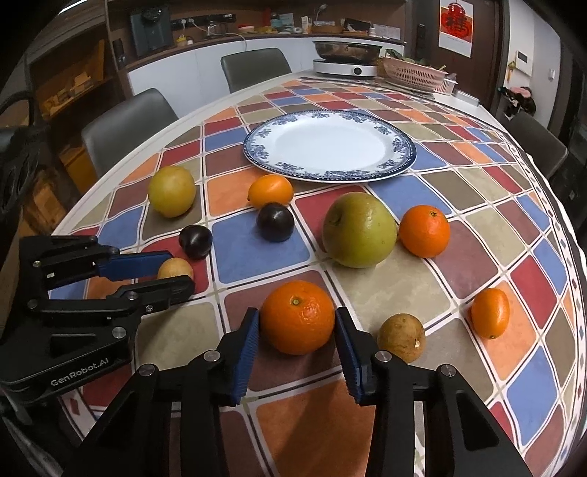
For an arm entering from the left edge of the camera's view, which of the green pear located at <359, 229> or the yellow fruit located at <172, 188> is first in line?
the yellow fruit
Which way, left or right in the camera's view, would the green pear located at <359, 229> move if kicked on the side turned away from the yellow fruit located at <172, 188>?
left
